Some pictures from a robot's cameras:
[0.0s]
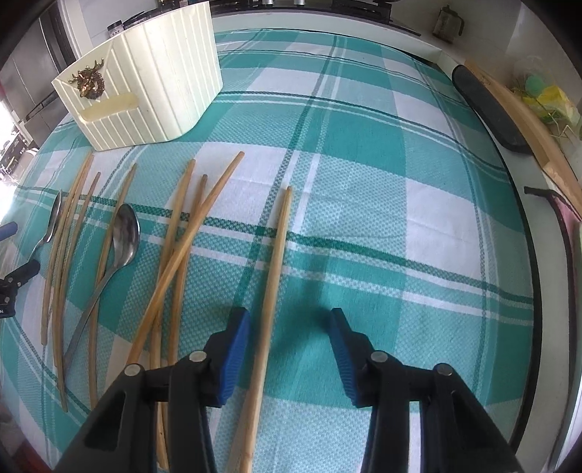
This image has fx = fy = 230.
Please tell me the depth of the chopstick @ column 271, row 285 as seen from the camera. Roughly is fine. 0.13 metres
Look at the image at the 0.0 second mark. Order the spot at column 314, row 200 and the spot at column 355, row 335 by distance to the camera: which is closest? the spot at column 355, row 335
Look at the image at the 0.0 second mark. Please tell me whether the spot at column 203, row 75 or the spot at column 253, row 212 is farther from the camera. the spot at column 203, row 75
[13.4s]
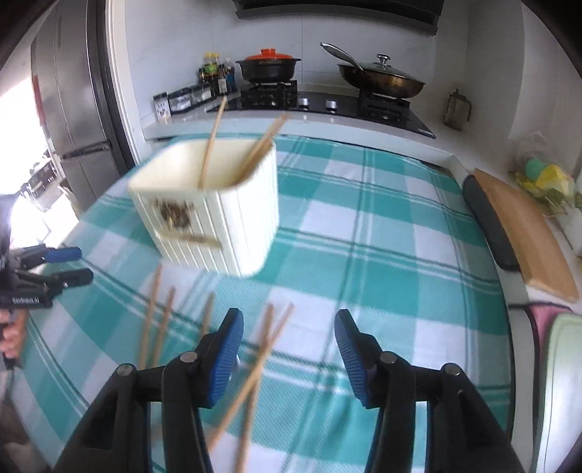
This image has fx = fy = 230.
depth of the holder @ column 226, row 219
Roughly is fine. 0.20 metres
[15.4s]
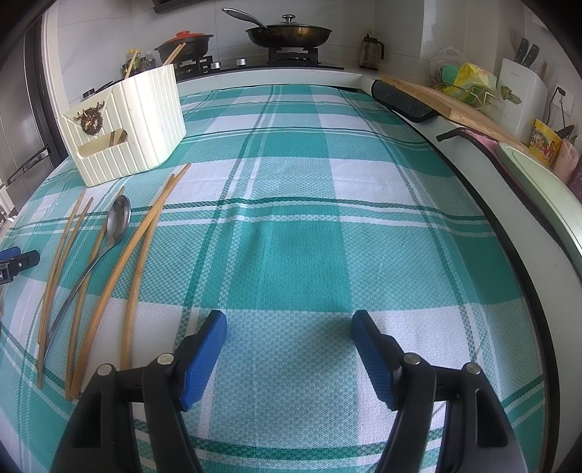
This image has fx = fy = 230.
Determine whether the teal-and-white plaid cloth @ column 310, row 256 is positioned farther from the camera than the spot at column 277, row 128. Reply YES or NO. NO
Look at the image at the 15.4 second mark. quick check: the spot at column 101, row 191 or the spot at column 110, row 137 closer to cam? the spot at column 110, row 137
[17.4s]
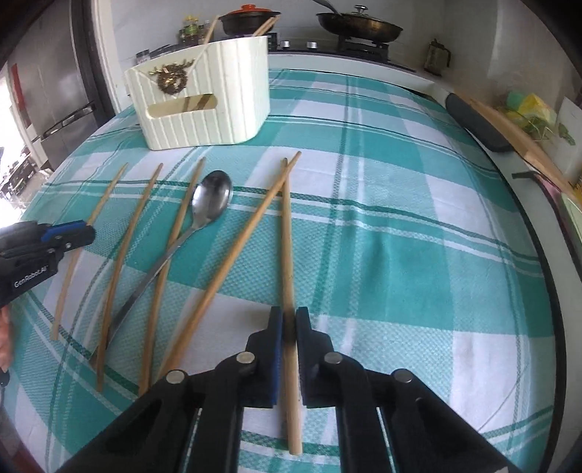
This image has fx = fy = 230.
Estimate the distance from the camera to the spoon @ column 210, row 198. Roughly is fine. 0.16 metres
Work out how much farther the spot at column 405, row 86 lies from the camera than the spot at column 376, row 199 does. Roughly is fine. 0.28 metres
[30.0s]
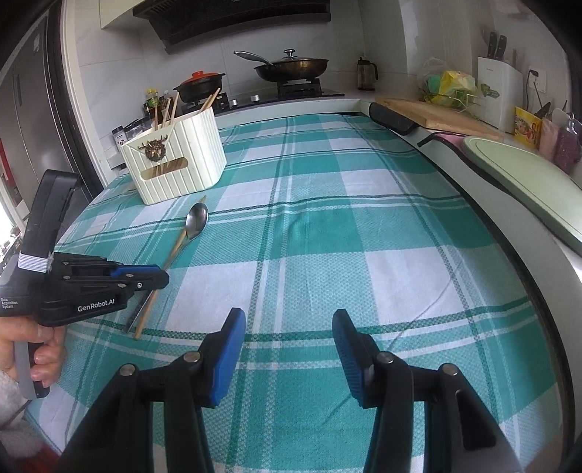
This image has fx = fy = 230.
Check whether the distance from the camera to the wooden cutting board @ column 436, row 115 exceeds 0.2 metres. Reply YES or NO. YES
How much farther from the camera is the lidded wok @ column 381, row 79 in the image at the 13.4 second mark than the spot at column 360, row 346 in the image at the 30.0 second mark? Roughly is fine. 0.46 metres
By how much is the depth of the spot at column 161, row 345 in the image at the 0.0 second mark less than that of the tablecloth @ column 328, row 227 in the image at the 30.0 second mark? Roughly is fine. 0.13 metres
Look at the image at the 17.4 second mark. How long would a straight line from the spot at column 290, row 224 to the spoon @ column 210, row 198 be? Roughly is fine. 0.06 metres
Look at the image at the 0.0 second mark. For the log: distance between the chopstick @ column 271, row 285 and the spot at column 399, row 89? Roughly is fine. 0.31 metres
